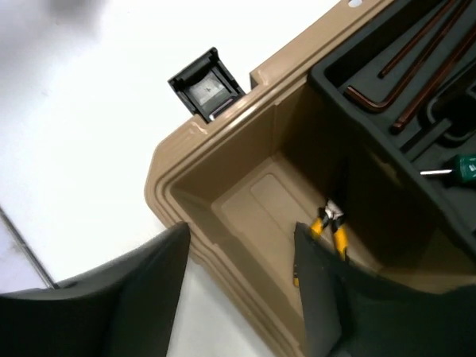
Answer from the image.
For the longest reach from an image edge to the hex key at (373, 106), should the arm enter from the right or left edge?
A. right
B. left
B. left
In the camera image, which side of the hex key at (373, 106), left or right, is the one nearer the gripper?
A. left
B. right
A. left
